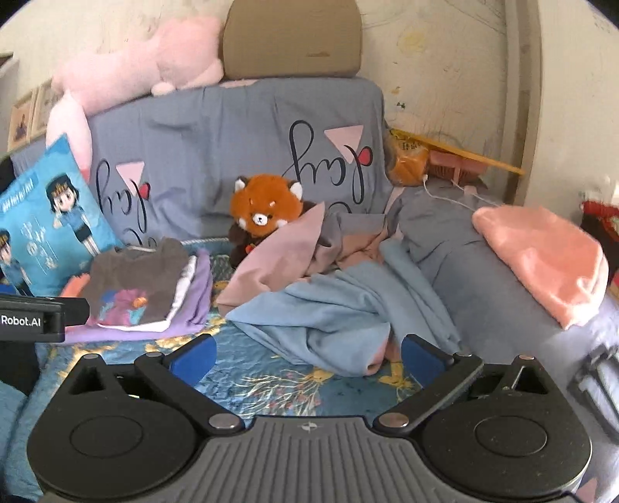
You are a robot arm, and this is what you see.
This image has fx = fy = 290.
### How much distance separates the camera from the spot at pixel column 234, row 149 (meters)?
0.653 meters

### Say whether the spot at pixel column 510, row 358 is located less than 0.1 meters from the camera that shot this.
no

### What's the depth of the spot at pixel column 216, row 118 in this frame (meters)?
0.618 meters

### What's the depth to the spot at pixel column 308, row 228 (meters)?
0.580 meters

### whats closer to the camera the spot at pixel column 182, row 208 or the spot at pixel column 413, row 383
the spot at pixel column 413, row 383

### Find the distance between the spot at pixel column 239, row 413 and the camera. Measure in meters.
0.349 meters

